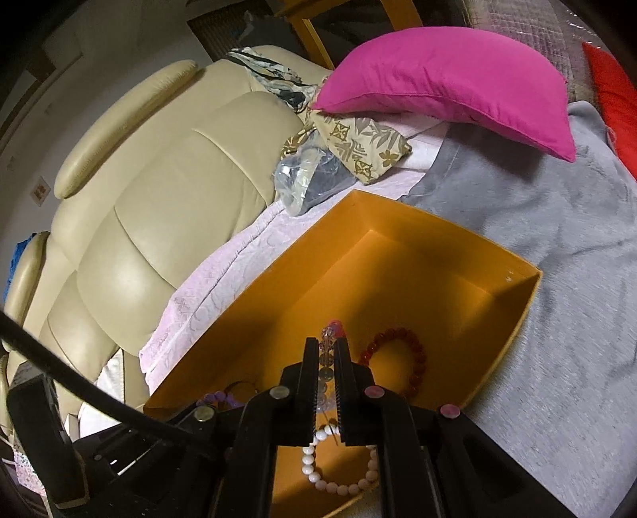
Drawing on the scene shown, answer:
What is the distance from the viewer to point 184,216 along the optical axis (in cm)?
39.0

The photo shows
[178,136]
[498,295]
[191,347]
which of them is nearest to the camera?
[498,295]

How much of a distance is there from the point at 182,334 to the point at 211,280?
0.348 feet

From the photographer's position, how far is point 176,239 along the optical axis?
38.8 centimetres

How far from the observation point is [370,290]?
0.777 feet

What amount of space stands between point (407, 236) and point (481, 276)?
84 millimetres

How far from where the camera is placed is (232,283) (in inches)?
14.31

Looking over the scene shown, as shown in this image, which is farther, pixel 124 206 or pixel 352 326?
pixel 124 206

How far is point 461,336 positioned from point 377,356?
72mm

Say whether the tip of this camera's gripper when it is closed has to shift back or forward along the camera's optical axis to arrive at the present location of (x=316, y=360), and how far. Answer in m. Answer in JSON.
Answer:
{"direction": "back", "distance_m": 0.028}

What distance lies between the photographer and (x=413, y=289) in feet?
0.709

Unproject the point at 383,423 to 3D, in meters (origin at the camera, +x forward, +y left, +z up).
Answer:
(0.061, -0.018, -0.042)

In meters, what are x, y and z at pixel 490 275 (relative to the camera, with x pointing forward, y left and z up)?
(0.162, -0.133, 0.004)

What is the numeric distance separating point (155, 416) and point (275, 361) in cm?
18.0

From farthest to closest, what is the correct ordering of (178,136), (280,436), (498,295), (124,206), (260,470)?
(178,136), (124,206), (498,295), (280,436), (260,470)

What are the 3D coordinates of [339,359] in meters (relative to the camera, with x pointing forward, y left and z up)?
(0.099, -0.007, -0.033)

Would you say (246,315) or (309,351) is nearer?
(309,351)

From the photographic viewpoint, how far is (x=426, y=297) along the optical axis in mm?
205

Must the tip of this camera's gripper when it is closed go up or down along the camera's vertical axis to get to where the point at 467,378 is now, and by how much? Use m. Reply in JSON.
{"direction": "down", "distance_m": 0.037}

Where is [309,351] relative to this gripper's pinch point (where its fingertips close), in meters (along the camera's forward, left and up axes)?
(-0.022, 0.007, 0.005)

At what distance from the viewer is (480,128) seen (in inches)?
9.49

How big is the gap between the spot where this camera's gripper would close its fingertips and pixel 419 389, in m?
0.092

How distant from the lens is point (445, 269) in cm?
21.0

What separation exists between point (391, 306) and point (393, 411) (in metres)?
0.157

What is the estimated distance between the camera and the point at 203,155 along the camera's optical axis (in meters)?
0.394

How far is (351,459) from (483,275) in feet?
0.590

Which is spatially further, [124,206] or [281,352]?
[124,206]
